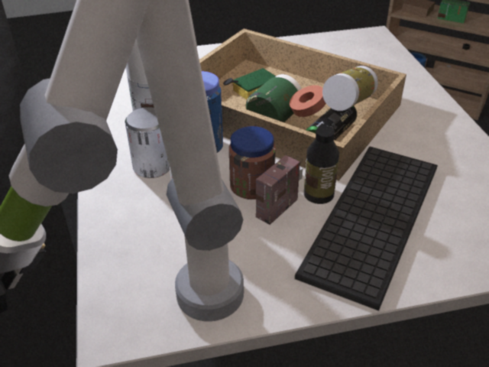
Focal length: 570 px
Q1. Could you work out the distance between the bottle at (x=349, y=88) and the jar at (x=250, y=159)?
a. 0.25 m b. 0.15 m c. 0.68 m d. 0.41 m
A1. a. 0.25 m

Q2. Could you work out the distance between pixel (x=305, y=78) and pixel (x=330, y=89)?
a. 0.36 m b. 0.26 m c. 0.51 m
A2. b. 0.26 m

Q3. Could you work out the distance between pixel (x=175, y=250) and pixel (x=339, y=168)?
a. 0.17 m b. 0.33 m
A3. b. 0.33 m

